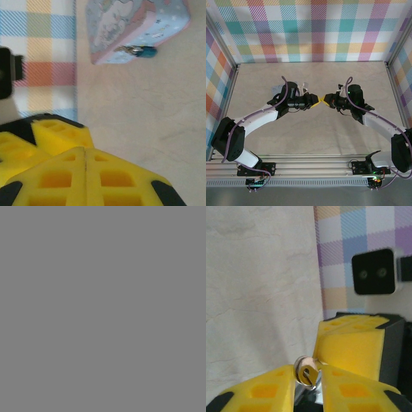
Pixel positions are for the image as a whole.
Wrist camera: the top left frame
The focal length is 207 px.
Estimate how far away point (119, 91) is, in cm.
44.8
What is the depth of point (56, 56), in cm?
76.2
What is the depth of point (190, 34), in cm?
27.0
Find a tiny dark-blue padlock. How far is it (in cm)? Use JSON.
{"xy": [146, 51], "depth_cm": 32.4}
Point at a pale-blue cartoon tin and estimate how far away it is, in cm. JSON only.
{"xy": [137, 7], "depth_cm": 25.5}
